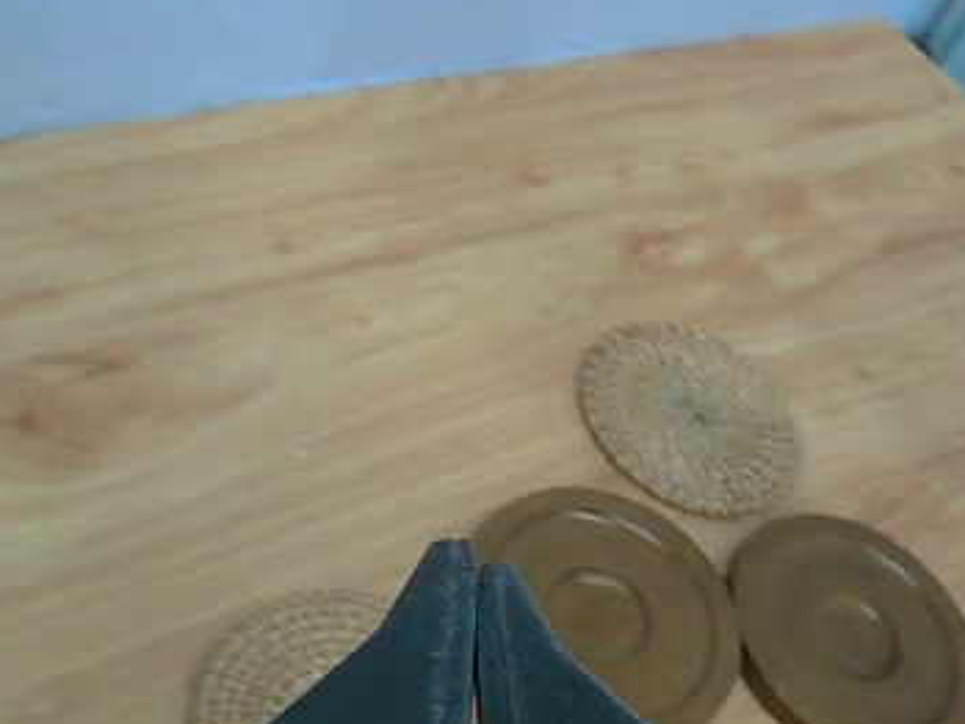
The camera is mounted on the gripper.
If the goal is to get the dark brown coaster at (858, 645) nearer the photo's vertical midline, should I tap its right or left side?
A) right
B) left

A)

Would the tan woven coaster at (687, 415) sit on the right once the photo is rotated through 180 degrees?
A) no
B) yes

A)

